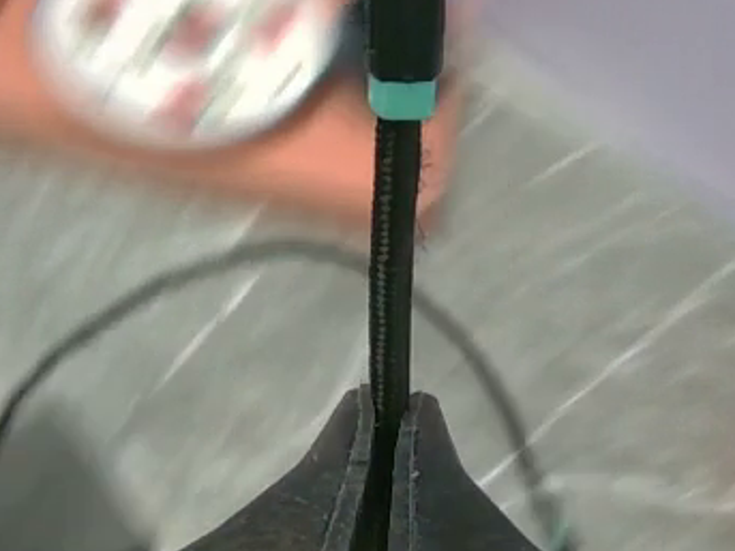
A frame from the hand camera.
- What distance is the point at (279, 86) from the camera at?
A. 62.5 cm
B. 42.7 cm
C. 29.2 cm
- A.
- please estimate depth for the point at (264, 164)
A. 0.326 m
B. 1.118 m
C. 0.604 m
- C.
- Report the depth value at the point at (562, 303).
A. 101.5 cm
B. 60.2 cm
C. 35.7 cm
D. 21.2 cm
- B.
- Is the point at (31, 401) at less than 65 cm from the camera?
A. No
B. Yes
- B.
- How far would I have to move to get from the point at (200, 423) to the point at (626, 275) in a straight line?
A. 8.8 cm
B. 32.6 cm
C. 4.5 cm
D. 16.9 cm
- B.
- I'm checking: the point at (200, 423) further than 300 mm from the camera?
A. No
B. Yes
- B.
